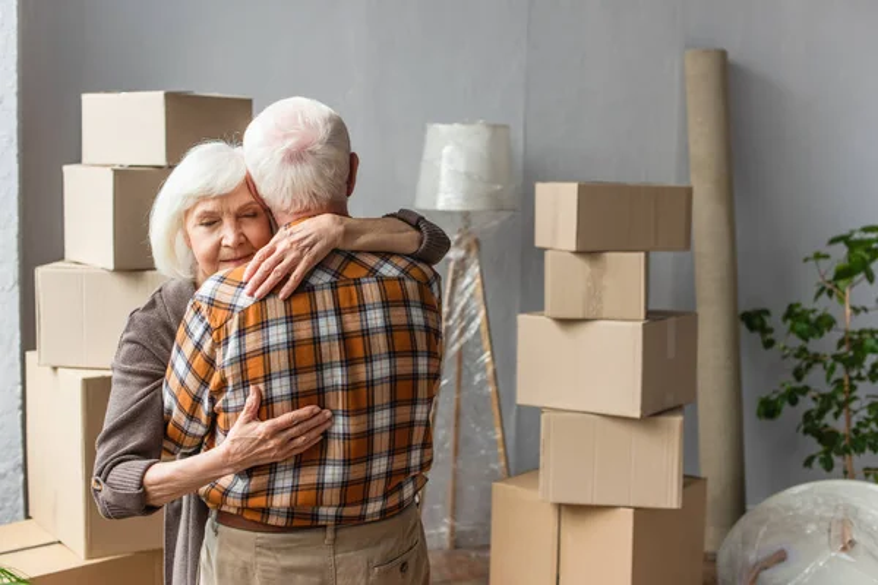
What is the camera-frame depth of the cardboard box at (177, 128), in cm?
268.2
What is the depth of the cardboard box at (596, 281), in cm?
307.4
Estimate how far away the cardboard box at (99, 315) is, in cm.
267.2
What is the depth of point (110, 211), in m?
2.627
